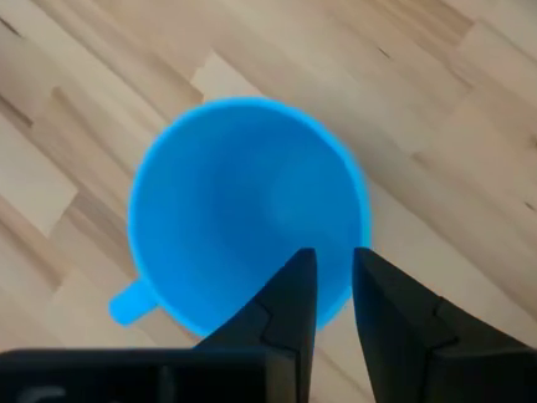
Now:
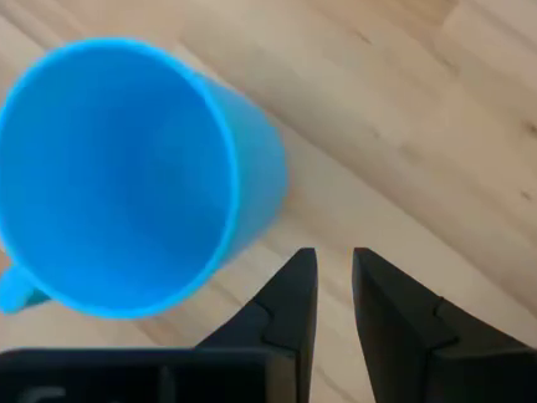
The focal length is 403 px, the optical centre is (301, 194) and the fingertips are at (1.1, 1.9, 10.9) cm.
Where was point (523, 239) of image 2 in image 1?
[527, 247]
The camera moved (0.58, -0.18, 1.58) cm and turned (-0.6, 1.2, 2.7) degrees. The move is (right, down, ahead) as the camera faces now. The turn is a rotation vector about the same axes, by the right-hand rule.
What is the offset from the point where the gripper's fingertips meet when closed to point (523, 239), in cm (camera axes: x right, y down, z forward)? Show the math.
In image 1: (527, 247)
Lens distortion: small
With the camera's turn undone = (527, 247) rotated by (0.6, -1.2, -2.7) degrees = (518, 232)
Parallax in y = 232 - 239 = -7 px, too small to triangulate
Depth by eye ≈ 19.0 cm
Right of the camera ≈ 10.6 cm
Down from the camera ≈ 2.2 cm
Offset = (right, down, depth) - fingertips = (10.6, 2.2, 19.0) - (1.1, 1.9, 10.9) = (9.5, 0.3, 8.1) cm
Would the fingertips close on that exact spot? no
